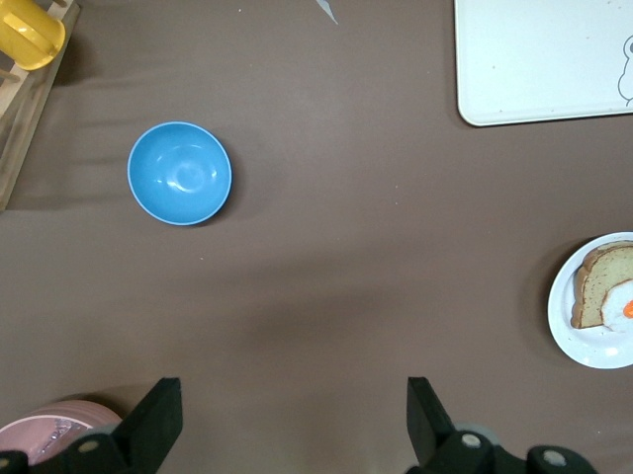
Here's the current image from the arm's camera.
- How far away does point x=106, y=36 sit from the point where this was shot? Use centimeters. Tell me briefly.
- 52 centimeters or so.
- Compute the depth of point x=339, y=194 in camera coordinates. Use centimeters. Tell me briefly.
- Estimated at 57 centimeters.
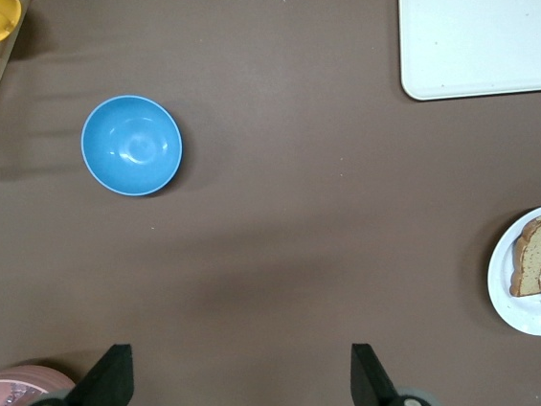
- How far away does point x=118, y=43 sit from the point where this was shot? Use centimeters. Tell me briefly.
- 53 centimeters or so.
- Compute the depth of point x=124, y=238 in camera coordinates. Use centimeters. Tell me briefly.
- Estimated at 57 centimeters.
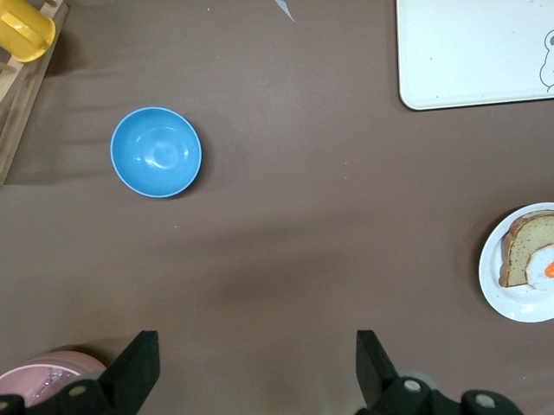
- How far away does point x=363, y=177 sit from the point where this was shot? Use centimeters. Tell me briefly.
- 58 centimeters or so.
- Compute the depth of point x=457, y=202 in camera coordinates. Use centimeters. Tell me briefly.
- Estimated at 59 centimeters.
